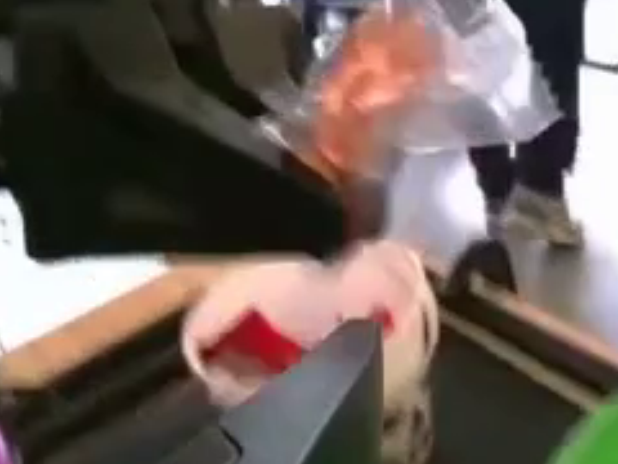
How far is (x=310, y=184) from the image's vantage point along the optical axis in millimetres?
159

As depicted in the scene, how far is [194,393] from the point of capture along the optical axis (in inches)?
25.40

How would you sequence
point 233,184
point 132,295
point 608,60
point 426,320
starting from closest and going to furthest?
point 233,184, point 426,320, point 132,295, point 608,60

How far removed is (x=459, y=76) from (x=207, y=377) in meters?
0.362

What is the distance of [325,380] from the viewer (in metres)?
0.085

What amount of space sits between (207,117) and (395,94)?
0.145 feet

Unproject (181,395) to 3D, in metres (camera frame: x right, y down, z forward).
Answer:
(-0.091, 0.121, 0.646)

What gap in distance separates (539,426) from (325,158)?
41.5cm

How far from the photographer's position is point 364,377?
0.287ft

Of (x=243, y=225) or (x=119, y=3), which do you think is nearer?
(x=243, y=225)

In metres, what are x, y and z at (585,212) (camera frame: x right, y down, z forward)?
(0.795, -0.055, 2.312)

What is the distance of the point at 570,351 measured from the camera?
1.806 feet

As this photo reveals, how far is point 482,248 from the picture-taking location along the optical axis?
0.669 meters

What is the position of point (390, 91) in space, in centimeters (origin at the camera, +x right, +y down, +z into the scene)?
(1.5, -2.5, 14.9)

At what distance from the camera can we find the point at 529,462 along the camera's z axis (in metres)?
0.499

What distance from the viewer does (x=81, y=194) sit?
0.641ft

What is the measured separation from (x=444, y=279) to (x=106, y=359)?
0.275 meters

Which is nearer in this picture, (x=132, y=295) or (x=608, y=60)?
(x=132, y=295)

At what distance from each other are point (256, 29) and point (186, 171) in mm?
59

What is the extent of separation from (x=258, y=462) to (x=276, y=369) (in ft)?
1.355

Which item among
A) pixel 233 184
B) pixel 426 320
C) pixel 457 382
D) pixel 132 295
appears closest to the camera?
pixel 233 184

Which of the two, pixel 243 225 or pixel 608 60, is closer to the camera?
pixel 243 225

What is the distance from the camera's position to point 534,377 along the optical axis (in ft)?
1.830
